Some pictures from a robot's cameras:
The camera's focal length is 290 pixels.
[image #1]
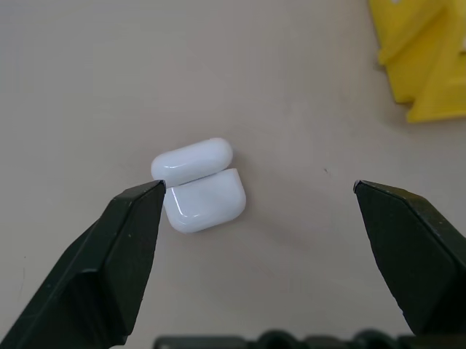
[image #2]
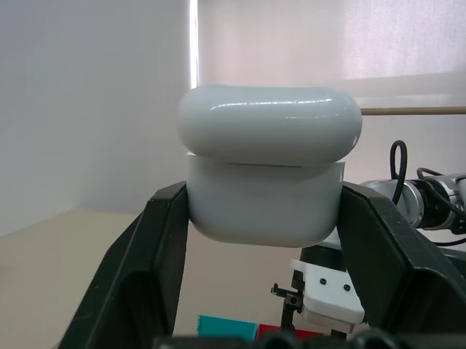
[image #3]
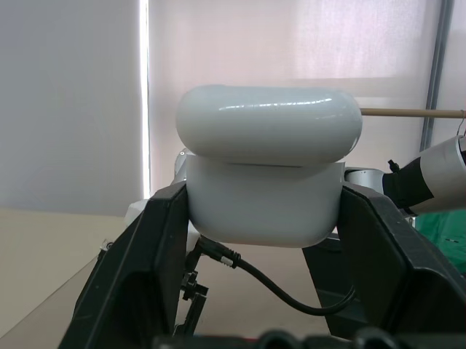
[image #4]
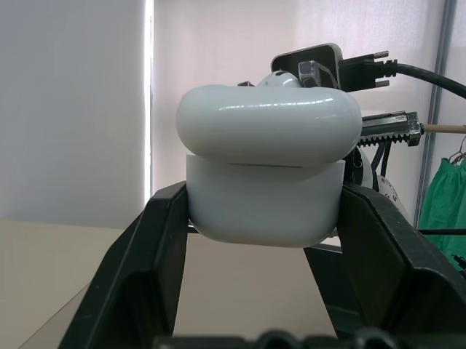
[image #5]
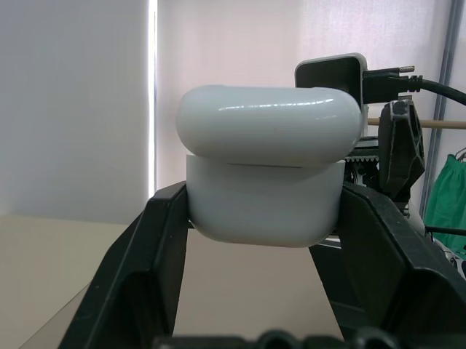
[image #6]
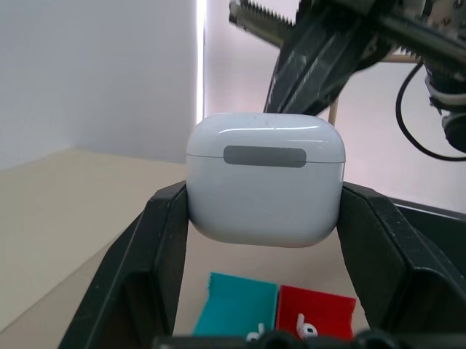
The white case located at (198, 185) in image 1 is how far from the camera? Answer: Approx. 17.3 cm.
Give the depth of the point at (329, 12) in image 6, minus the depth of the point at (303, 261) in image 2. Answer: -18.2 cm.
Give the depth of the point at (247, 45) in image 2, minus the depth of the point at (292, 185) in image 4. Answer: 87.5 cm.
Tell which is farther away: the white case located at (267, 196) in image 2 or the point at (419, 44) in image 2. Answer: The point at (419, 44) in image 2.
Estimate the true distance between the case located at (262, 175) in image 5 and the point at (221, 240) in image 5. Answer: Approx. 2.5 cm.
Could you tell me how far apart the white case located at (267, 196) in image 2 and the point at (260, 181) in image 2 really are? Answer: Approx. 0.5 cm.
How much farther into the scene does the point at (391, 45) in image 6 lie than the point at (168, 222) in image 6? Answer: Approx. 4.2 cm.
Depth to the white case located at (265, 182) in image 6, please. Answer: Approx. 8.7 cm.
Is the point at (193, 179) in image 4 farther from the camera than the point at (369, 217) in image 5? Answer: Yes.
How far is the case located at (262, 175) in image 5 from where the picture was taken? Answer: Approx. 8.6 cm.
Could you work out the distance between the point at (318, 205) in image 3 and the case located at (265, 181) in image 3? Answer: Approx. 1.8 cm.
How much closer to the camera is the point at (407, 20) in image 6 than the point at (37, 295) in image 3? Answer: 30.3 cm.
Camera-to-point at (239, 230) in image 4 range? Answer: Approx. 9.3 cm.
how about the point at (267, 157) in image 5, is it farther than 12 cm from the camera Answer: No.
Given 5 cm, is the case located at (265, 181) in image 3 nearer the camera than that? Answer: No.
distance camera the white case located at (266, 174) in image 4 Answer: Approx. 8.8 cm.
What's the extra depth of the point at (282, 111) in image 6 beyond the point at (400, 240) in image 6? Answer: Approx. 4.1 cm.
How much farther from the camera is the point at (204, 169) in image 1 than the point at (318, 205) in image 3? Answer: 8.2 cm.
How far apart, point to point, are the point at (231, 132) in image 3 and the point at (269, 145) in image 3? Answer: Approx. 1.0 cm.
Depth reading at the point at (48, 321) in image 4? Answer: Approx. 38.6 cm.
